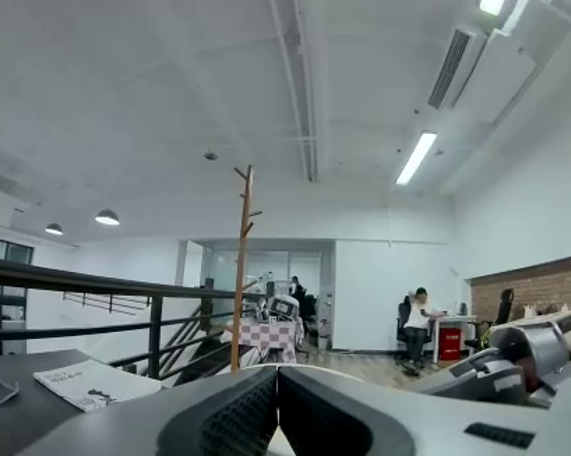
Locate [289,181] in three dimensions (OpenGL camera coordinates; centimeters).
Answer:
(9.1, 98.3, -452.6)

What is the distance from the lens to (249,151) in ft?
12.56

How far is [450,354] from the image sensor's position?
102.08 inches

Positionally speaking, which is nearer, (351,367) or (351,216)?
(351,367)

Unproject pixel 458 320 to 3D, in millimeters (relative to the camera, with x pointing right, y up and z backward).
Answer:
(2901, -1394, -2739)

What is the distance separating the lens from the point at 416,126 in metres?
2.79

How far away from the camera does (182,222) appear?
14.279 ft

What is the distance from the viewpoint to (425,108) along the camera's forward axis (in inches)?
96.69

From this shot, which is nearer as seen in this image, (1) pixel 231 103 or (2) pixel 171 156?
(1) pixel 231 103

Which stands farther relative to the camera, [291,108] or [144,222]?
[144,222]

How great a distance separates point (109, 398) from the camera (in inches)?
10.00

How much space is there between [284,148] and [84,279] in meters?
3.61

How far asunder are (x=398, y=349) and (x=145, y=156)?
6094 millimetres

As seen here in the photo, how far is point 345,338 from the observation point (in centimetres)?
349.1

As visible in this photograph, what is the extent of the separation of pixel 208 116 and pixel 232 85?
0.68 metres

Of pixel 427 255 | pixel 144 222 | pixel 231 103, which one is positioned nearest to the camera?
pixel 231 103

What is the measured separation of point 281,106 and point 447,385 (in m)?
3.37

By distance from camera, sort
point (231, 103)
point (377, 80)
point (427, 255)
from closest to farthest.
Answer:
point (377, 80) → point (231, 103) → point (427, 255)

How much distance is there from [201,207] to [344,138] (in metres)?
3.10

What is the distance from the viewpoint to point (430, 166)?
339.7 centimetres

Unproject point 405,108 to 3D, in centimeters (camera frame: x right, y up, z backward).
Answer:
(160.3, 166.6, -256.0)

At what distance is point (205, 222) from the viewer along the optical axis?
4.31 metres

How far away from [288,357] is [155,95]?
3.72 m
